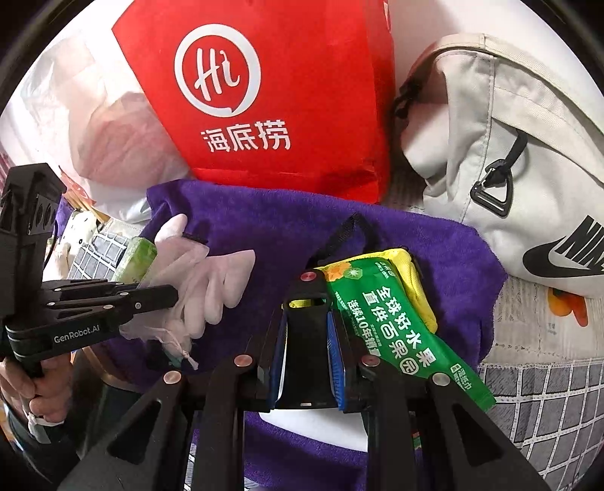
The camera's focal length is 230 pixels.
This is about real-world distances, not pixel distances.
Between pixel (446, 245) and pixel (295, 263), the distance is twelve centimetres.
Between pixel (447, 155) and pixel (250, 311), the distance is twenty centimetres.
The 3D distance between pixel (150, 260) and pixel (247, 294) comes to eleven centimetres.
